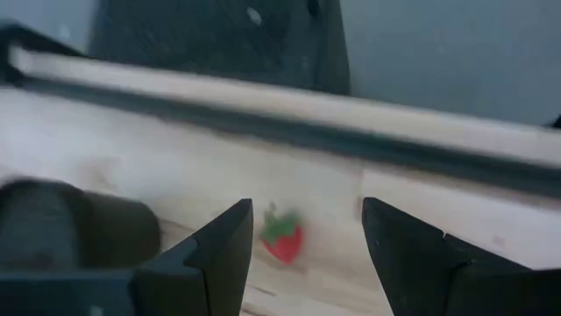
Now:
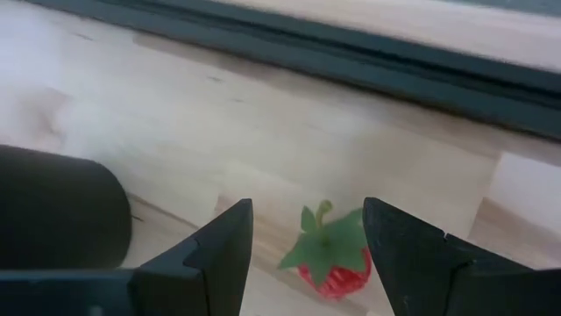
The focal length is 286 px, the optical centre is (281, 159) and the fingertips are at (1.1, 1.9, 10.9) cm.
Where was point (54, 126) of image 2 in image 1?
[106, 177]
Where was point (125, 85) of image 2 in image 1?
[154, 150]
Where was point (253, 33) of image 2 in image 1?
[234, 118]
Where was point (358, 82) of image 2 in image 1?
[291, 141]
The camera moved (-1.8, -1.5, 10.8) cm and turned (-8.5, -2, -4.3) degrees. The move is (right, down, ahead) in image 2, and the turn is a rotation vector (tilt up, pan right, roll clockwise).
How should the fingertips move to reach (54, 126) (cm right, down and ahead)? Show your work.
In image 1: (106, 177)
Lens distortion: small
Without the rotation = (106, 177) rotated by (8.5, 2, 4.3) degrees = (119, 122)
Disparity in x = 119 − 54 = 65 px
Pixels from centre = 119 − 281 = -162 px
Depth = (focal length × move right − pixels from centre × move ahead) / disparity = (286 × (-1.8) − (-162) × 10.8) / 65 = (-514.8 − (-1749.6)) / 65 = 1234.8 / 65 = 19.0 cm
Right of the camera ≈ -15.3 cm
Down from the camera ≈ -2.2 cm
From the fingertips = (right, down, depth) − fingertips = (-15.3, -2.2, 19.0) − (1.1, 1.9, 10.9) = (-16.4, -4.1, 8.1) cm
Would the fingertips close on that exact spot? no
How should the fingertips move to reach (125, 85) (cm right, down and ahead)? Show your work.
In image 1: (154, 150)
Lens distortion: small
Without the rotation = (154, 150) rotated by (8.5, 2, 4.3) degrees = (166, 98)
Disparity in x = 166 − 125 = 41 px
Pixels from centre = 166 − 281 = -115 px
Depth = (focal length × move right − pixels from centre × move ahead) / disparity = (286 × (-1.8) − (-115) × 10.8) / 41 = (-514.8 − (-1242)) / 41 = 727.2 / 41 = 17.7 cm
Right of the camera = (x − centre x) × depth / focal length = (125 − 281) × 17.7 / 286 = -9.7 cm
Down from the camera = (y − centre y) × depth / focal length = (85 − 159) × 17.7 / 286 = -4.6 cm
From the fingertips = (right, down, depth) − fingertips = (-9.7, -4.6, 17.7) − (1.1, 1.9, 10.9) = (-10.8, -6.5, 6.8) cm
Would the fingertips close on that exact spot? no
